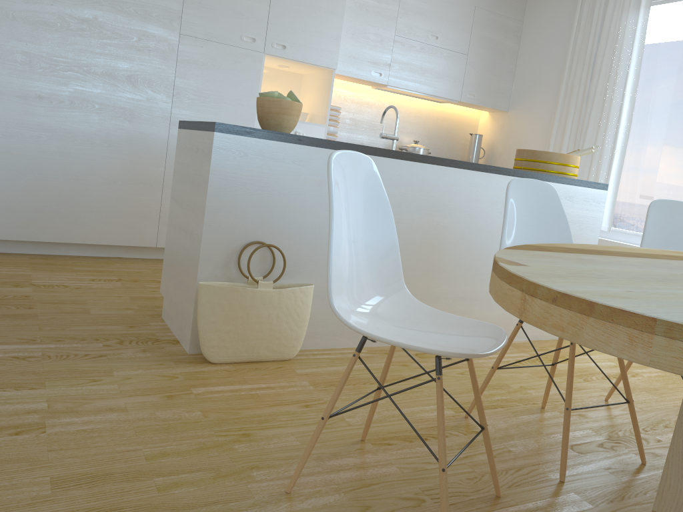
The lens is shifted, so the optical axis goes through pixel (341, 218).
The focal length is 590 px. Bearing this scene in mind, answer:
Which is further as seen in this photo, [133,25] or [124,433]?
[133,25]

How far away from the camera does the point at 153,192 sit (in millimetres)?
4009

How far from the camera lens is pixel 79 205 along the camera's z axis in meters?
3.80

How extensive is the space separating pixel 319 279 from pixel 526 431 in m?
1.05

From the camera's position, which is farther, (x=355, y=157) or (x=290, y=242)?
(x=290, y=242)

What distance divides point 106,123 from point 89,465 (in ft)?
8.96

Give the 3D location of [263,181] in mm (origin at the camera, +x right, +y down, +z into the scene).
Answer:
(-324, -155, 2458)

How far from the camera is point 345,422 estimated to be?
1.99 metres

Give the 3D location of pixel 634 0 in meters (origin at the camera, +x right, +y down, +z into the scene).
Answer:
(2.25, -1.68, 4.53)

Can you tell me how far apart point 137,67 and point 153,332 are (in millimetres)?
1982

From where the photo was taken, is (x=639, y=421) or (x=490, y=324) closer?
(x=490, y=324)

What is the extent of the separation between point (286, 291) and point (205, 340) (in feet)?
1.22

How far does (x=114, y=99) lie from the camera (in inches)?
150

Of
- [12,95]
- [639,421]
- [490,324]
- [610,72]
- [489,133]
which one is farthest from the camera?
[489,133]

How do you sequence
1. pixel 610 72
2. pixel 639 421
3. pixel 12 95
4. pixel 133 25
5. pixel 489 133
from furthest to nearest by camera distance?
1. pixel 489 133
2. pixel 610 72
3. pixel 133 25
4. pixel 12 95
5. pixel 639 421

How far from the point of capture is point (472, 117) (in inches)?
235

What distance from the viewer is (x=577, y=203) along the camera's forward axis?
340 cm

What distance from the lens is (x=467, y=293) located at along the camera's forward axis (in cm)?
310

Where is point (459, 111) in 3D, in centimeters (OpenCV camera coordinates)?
(117, -108, 589)

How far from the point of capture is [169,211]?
287 cm

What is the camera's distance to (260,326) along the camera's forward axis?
239cm

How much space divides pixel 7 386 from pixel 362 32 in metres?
3.77

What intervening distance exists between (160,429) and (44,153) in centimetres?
252
